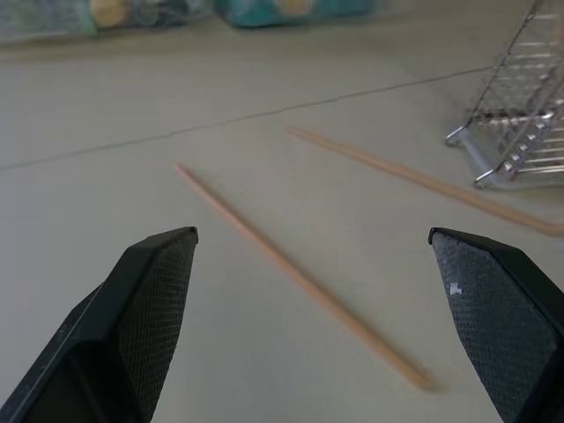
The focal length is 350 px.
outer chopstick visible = YES.
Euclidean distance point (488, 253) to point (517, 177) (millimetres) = 264
